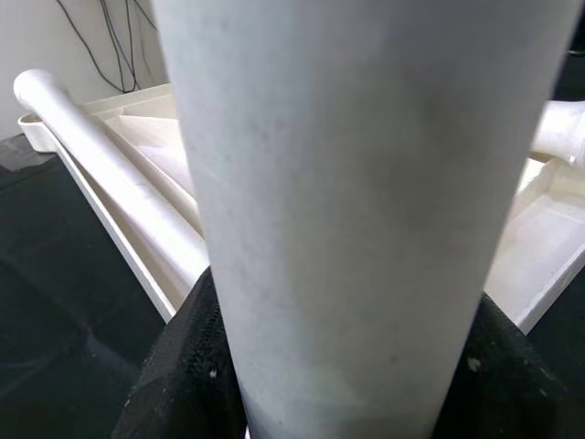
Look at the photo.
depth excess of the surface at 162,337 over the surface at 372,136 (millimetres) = 20
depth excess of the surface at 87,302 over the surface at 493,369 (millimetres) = 203
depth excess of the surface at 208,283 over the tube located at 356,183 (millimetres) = 26
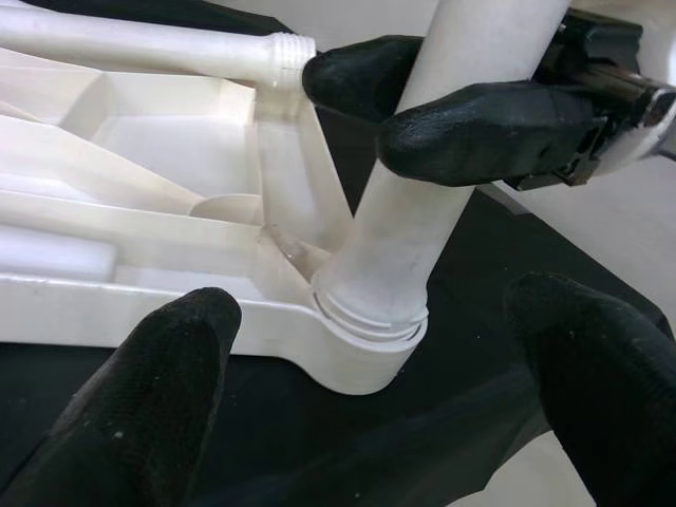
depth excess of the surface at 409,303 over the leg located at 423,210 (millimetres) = 34
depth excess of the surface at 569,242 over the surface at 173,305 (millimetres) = 416
